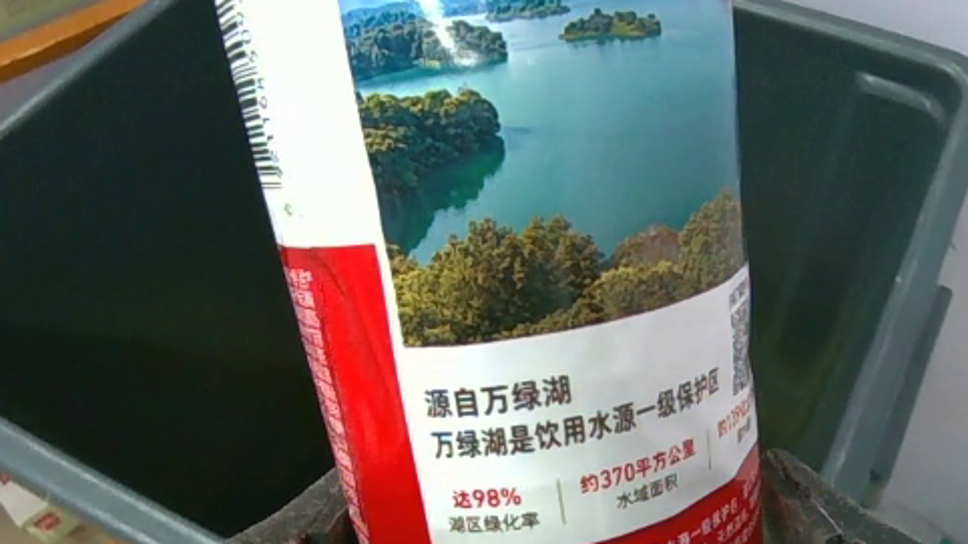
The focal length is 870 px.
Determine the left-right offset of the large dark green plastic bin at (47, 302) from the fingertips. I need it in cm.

left by 20.6 cm

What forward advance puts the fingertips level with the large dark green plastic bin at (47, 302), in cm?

14.8 cm

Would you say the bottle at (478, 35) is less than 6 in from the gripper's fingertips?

yep

